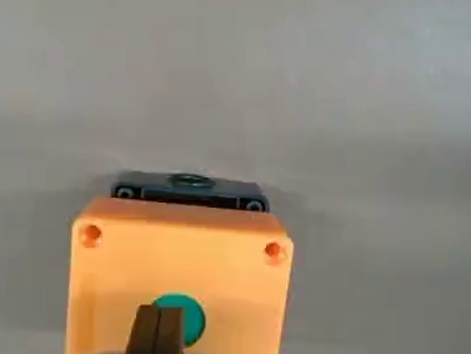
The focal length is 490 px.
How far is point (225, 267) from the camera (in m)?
0.168
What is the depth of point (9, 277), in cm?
25.1
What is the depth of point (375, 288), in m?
0.252
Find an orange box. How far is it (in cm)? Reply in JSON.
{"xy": [109, 268], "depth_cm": 16.7}
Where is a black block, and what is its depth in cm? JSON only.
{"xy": [151, 185], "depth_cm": 21.3}
